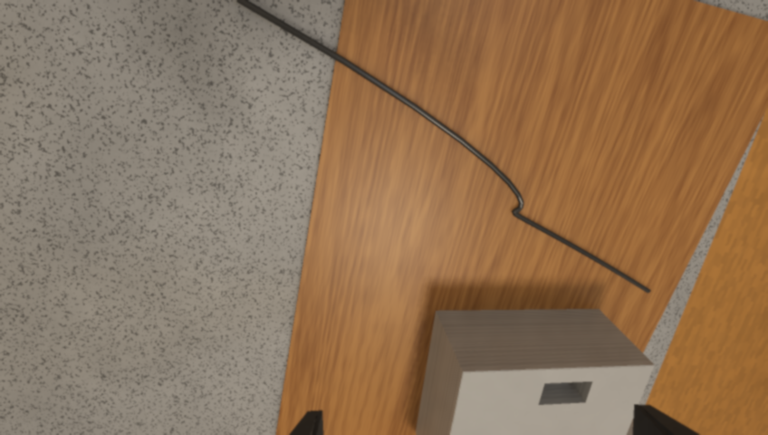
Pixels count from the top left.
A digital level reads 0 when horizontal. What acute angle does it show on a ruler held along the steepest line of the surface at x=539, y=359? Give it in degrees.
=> 90 deg.
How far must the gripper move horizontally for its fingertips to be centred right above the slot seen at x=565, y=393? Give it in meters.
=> 0.14 metres.
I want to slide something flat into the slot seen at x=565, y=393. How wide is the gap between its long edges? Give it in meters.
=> 0.02 metres.
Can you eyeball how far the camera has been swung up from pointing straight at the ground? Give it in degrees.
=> 25 deg.
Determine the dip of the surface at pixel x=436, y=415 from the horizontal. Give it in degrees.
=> 90 deg.
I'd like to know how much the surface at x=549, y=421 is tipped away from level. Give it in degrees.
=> 0 deg.
